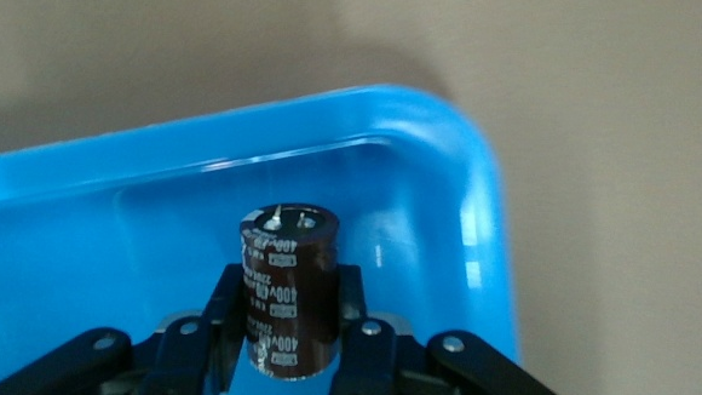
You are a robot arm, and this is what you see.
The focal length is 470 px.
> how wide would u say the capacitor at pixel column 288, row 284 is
1.1 inches
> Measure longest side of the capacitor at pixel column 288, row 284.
2.0 inches
